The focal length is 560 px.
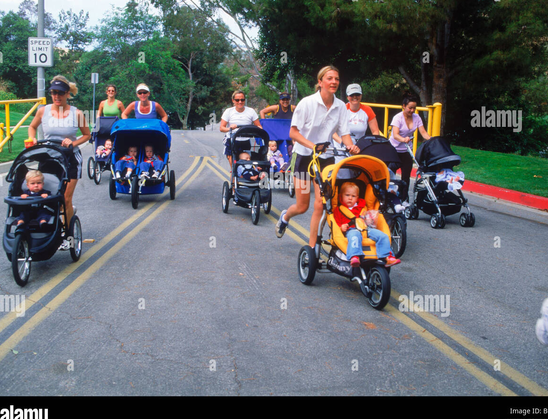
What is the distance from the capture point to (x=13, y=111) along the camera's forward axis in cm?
3547

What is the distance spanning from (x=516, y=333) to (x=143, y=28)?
5175cm

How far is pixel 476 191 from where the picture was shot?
43.9ft

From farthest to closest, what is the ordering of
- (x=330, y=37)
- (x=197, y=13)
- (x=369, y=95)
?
(x=197, y=13)
(x=369, y=95)
(x=330, y=37)

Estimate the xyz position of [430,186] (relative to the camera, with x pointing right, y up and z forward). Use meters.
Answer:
(2.61, 0.38, 9.21)

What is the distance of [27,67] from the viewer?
153 feet

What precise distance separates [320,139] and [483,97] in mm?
19761

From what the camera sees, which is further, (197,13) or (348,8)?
(197,13)

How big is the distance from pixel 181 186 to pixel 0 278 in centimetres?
748

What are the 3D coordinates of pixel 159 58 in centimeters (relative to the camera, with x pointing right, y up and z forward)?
(-1062, 1400, 5164)

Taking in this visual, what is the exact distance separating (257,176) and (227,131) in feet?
3.94

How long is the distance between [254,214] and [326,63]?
19175 millimetres

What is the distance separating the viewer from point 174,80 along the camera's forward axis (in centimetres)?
5664

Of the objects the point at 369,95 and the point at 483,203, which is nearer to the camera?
the point at 483,203

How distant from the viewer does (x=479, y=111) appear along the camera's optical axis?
2362 cm

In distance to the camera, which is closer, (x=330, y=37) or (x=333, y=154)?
(x=333, y=154)

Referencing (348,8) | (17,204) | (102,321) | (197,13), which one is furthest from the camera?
(197,13)

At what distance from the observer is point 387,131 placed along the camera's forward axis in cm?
1808

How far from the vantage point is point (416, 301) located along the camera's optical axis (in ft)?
18.0

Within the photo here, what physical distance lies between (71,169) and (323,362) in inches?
158

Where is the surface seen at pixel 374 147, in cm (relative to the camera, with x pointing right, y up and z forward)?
(136, 84, 752)

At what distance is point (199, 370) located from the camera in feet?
12.9

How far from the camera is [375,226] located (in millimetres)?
5722
